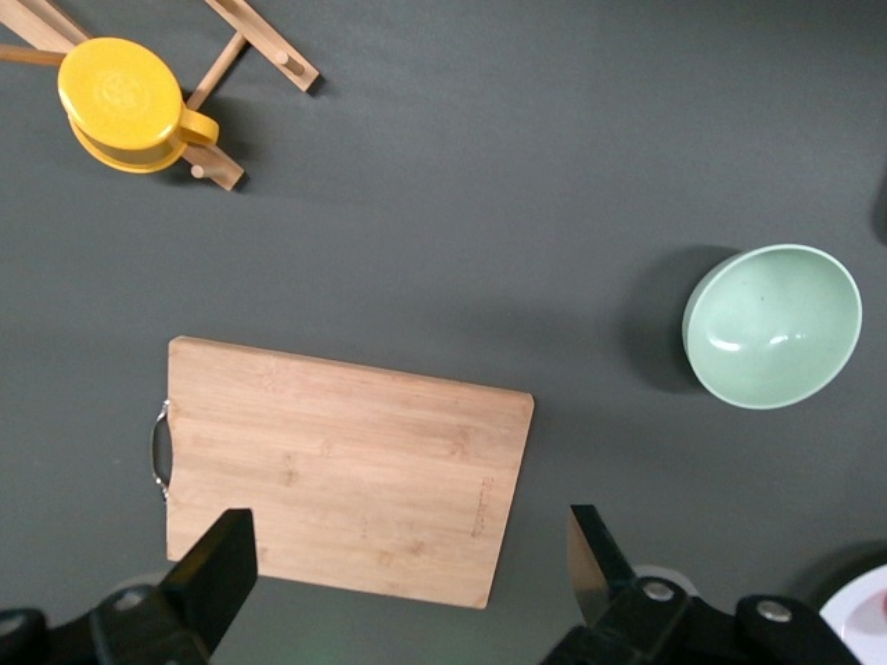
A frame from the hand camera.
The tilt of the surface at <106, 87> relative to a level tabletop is 29°.
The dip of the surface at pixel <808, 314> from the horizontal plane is 54°.
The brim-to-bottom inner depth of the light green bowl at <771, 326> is 5 cm.
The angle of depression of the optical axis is 74°.
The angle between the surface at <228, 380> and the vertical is 89°.
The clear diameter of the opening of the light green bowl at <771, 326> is 13 cm.
